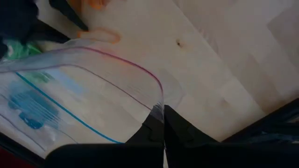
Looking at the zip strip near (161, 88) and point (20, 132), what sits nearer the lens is the zip strip near (161, 88).
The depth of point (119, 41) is 27.6 centimetres.
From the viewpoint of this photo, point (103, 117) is 34.9 centimetres away.
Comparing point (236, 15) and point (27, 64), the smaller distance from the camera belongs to point (236, 15).
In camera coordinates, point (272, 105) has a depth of 30.9 centimetres.
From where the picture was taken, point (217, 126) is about 33.9 centimetres away.
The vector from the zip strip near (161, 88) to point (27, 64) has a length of 27.9 centimetres.
